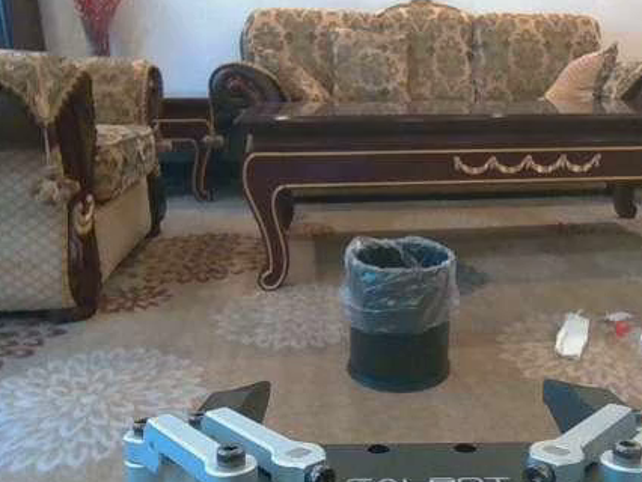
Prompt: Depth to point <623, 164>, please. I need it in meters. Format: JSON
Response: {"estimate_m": 1.75}

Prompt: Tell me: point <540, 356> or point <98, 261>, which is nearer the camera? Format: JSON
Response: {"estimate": "point <540, 356>"}

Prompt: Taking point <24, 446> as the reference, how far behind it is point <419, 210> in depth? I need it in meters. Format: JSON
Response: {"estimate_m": 1.69}

